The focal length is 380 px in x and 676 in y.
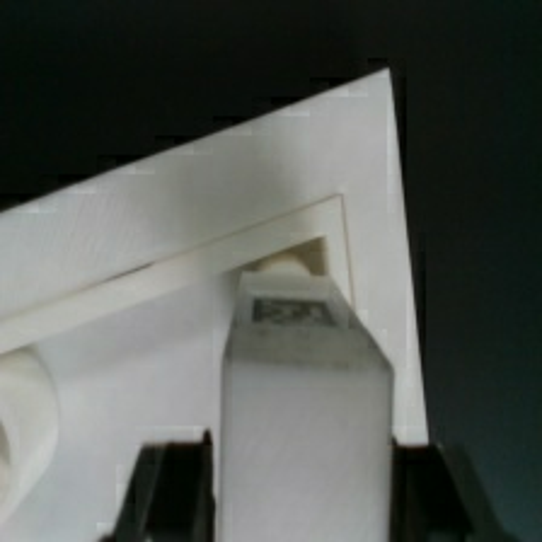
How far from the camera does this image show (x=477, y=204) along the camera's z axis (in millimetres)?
161

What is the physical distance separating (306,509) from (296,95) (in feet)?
0.361

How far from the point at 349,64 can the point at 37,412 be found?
0.146 meters

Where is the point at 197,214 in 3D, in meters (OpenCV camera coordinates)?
(-0.027, -0.010, 0.134)

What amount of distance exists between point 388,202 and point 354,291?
21 millimetres

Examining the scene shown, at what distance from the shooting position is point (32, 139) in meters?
0.158

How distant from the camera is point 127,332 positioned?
0.161 metres

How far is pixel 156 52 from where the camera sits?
15.6 centimetres

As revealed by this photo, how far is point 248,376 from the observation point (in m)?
0.062

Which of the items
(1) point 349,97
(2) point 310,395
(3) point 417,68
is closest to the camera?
(2) point 310,395

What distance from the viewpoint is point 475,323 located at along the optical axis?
0.164 m

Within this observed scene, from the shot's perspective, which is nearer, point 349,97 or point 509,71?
point 349,97

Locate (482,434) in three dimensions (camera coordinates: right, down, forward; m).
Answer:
(0.090, 0.041, 0.167)

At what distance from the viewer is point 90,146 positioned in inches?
6.22

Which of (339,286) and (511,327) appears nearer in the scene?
(339,286)

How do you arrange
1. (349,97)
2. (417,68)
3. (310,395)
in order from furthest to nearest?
(417,68) > (349,97) > (310,395)

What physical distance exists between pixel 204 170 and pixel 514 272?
0.429ft

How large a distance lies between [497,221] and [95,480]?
182 millimetres

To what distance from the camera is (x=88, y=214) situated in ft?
0.437

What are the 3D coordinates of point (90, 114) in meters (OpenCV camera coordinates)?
(-0.076, -0.035, 0.157)

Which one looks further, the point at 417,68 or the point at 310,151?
the point at 417,68

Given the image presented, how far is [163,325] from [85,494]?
0.178ft

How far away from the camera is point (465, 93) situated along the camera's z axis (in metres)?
0.158
